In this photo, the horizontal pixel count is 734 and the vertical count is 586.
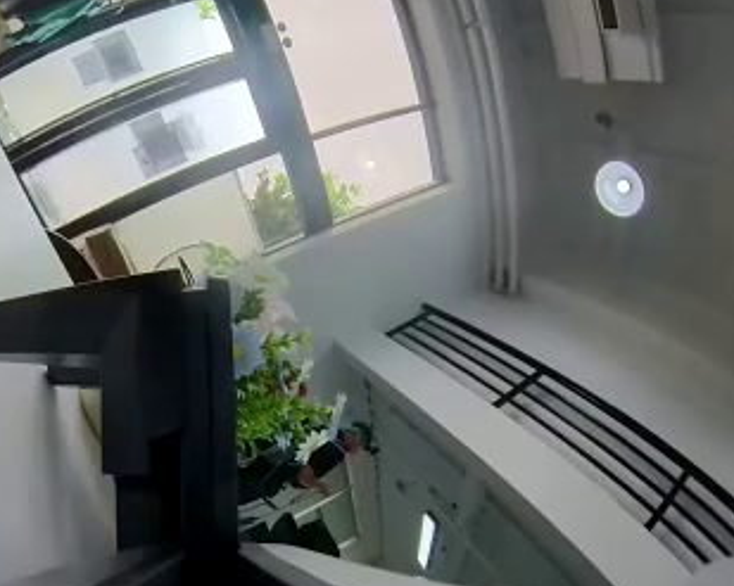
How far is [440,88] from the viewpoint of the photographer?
4247mm

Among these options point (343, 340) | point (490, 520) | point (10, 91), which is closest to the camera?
point (10, 91)

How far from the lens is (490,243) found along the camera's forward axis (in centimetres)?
489.5

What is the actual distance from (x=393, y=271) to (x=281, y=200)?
4.714ft

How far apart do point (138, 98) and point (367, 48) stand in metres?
2.39

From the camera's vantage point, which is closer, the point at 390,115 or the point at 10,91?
the point at 10,91

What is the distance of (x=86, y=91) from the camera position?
7.277ft

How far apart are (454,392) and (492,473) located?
791 millimetres

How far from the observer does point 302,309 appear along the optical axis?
363.6 cm

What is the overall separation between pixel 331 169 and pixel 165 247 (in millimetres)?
1855

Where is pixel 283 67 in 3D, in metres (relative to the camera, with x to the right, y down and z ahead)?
(-0.605, -2.115, 3.171)

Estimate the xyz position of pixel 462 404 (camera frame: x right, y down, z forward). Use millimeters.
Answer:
(795, 860, 2964)

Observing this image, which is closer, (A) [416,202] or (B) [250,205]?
(B) [250,205]

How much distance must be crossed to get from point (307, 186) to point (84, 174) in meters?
2.08

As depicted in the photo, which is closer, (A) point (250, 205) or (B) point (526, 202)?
(A) point (250, 205)

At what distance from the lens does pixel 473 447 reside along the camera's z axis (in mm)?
2587

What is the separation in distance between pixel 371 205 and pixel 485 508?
10.437 ft

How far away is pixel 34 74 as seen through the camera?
1.92 metres

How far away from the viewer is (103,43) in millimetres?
2213

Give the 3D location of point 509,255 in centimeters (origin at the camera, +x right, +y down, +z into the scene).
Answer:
(171.2, -47.3, 464.0)

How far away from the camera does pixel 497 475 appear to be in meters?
2.39

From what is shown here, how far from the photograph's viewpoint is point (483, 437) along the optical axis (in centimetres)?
265.6

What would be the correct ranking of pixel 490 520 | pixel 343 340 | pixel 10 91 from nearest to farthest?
1. pixel 10 91
2. pixel 490 520
3. pixel 343 340
